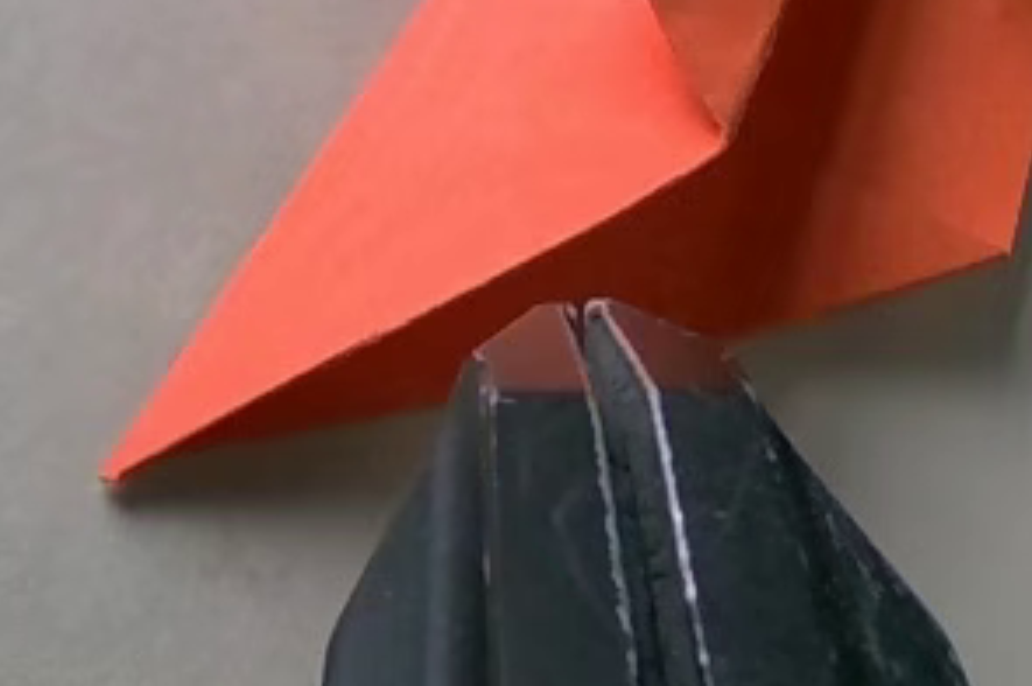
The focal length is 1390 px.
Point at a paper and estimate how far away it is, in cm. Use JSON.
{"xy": [722, 78], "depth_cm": 12.5}
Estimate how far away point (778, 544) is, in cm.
6.6
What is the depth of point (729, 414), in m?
0.07
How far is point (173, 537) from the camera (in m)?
0.12
